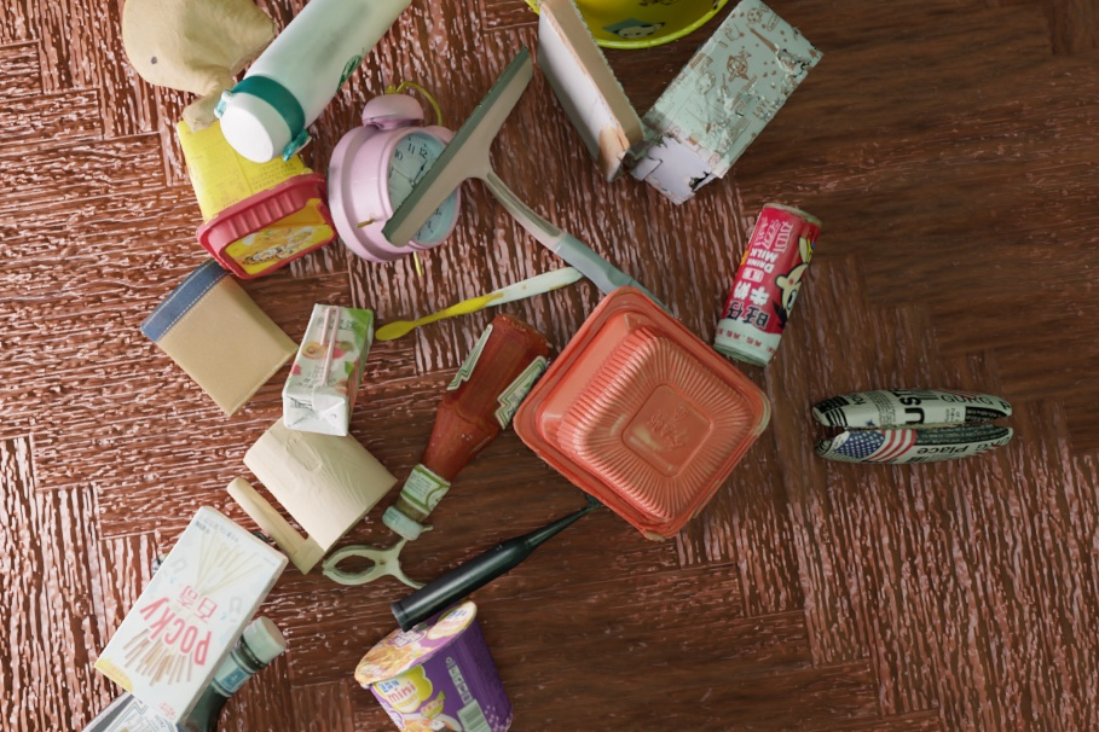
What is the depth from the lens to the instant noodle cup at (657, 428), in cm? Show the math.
Edges: (560, 352), (724, 482)
True size parallel to the image plane ≈ 17.4 cm
Apparent size = √((724 − 560)² + (482 − 352)²) = 209 px
Focal length ≈ 1110 px
Depth = focal length × true size / apparent size = 1110 × 17.4 / 209 = 92.4 cm
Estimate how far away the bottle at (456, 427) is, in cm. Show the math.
Edges: (530, 327), (393, 531)
True size parallel to the image plane ≈ 20.8 cm
Apparent size = √((530 − 393)² + (531 − 327)²) = 246 px
Depth = focal length × true size / apparent size = 1110 × 20.8 / 246 = 93.9 cm
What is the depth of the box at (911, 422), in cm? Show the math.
Edges: (812, 413), (1011, 413)
True size parallel to the image plane ≈ 16.8 cm
Apparent size = 1011 − 812 = 199 px
Depth = focal length × true size / apparent size = 1110 × 16.8 / 199 = 93.7 cm
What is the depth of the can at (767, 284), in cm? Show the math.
Edges: (794, 207), (736, 360)
True size parallel to the image plane ≈ 14.0 cm
Apparent size = √((794 − 736)² + (360 − 207)²) = 164 px
Depth = focal length × true size / apparent size = 1110 × 14.0 / 164 = 94.8 cm
